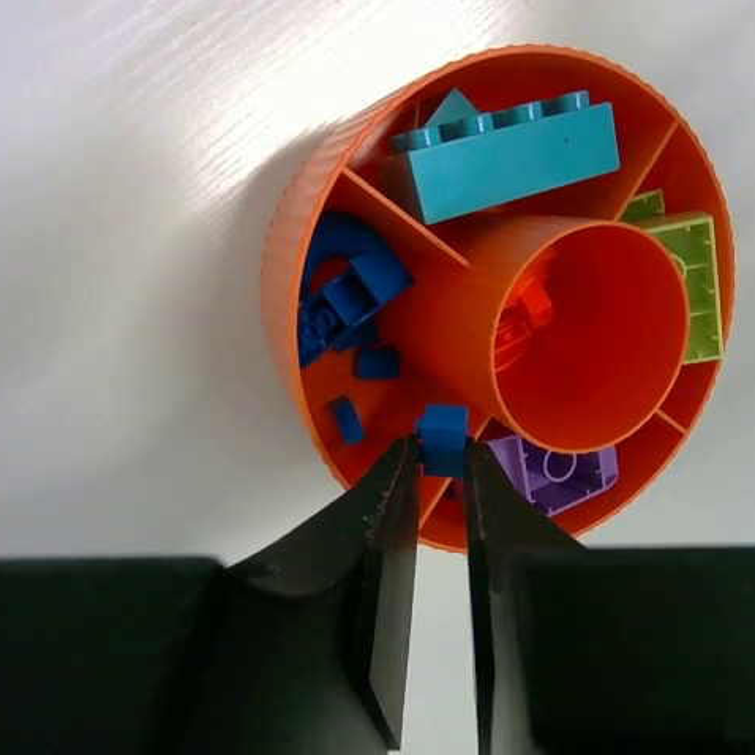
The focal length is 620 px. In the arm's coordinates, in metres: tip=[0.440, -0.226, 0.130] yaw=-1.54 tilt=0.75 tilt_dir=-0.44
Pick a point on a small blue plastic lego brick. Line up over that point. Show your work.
Small blue plastic lego brick: pixel (341, 408)
Going straight down, the gripper lands at: (440, 453)
Offset right in the image ≈ -0.006 m
Offset up in the image ≈ -0.009 m (measured parallel to the ground, though from here the point appears above the landing spot)
Image right, in the arm's axes = (cos(yaw), sin(yaw)) = (cos(-1.54), sin(-1.54)) = (0.031, -1.000)
Image up, in the arm's axes = (-sin(yaw), cos(yaw)) = (1.000, 0.031)
Move = offset right × image right + offset up × image up = -0.006 × (0.031, -1.000) + (-0.009) × (1.000, 0.031) = (-0.009, 0.006) m
Goal = tip + move = (0.440, -0.226) + (-0.009, 0.006) = (0.431, -0.220) m
Length of the move = √((-0.009)² + 0.006²) = 0.011 m
Lined up to begin with (within 0.02 m)? 0.011 < 0.02, so yes
